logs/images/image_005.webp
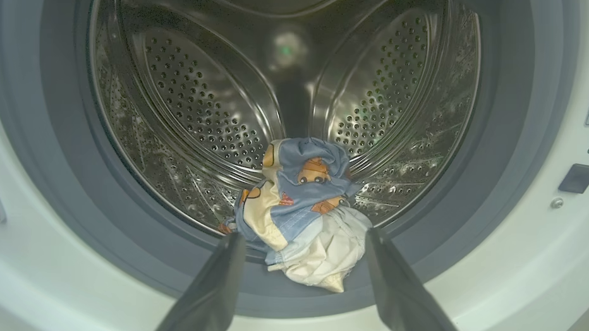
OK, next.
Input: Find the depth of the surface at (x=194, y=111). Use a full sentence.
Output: Relative to the camera, the surface at (x=194, y=111) sits at a depth of 56.5 cm.
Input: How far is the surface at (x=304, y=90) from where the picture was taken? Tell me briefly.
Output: The camera depth at the surface at (x=304, y=90) is 53.7 cm.
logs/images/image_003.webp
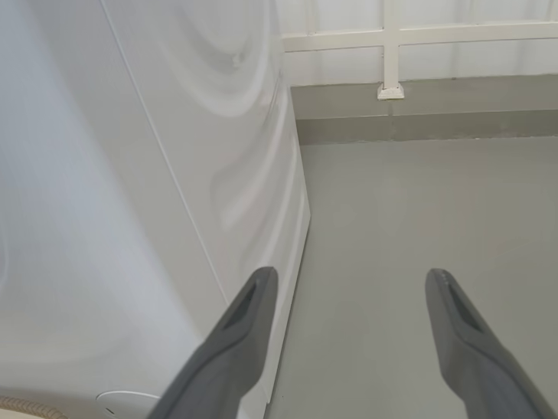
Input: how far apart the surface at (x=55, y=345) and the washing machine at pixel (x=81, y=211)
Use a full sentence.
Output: The 3D distance between the surface at (x=55, y=345) and the washing machine at pixel (x=81, y=211) comes to 17.8 cm.
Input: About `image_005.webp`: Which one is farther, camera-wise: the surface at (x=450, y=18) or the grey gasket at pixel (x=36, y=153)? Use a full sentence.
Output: Of the surface at (x=450, y=18) and the grey gasket at pixel (x=36, y=153), the more remote from the camera is the surface at (x=450, y=18).
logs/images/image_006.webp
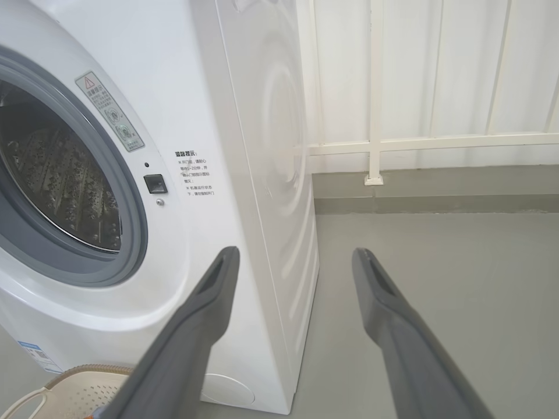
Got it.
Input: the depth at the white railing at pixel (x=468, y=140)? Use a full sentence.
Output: The distance from the camera to the white railing at pixel (x=468, y=140) comes out to 104.5 cm.
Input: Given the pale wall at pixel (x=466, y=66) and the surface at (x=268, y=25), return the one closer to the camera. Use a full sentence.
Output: The nearer to the camera, of the pale wall at pixel (x=466, y=66) and the surface at (x=268, y=25), is the surface at (x=268, y=25).
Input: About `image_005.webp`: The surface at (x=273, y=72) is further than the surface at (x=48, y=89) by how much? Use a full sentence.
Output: The surface at (x=273, y=72) is more remote from the camera than the surface at (x=48, y=89) by 34.6 cm.
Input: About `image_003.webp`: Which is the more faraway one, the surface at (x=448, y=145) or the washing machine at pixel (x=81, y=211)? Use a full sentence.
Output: Of the two, the surface at (x=448, y=145) and the washing machine at pixel (x=81, y=211), the farther is the surface at (x=448, y=145).
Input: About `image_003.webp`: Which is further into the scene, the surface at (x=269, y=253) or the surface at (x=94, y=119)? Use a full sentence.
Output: Comparing the surface at (x=269, y=253) with the surface at (x=94, y=119), the object at greater depth is the surface at (x=269, y=253).
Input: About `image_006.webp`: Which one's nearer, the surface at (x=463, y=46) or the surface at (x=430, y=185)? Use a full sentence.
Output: Comparing how far the surface at (x=463, y=46) and the surface at (x=430, y=185) are from the camera, the nearer is the surface at (x=463, y=46).
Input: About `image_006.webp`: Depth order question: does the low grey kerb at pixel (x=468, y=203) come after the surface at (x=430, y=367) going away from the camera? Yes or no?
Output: Yes
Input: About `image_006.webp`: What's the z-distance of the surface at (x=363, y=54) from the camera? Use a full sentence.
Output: The photo places the surface at (x=363, y=54) at a depth of 103.3 cm.
